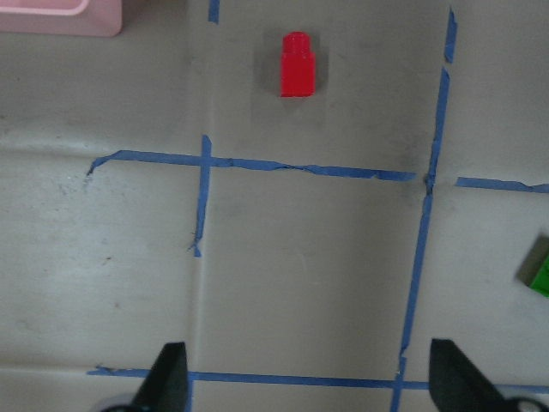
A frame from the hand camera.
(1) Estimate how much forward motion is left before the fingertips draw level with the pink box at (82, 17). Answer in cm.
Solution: 16.0
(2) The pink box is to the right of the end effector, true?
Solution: no
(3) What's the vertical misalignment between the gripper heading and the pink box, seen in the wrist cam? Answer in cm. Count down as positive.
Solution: -18.3
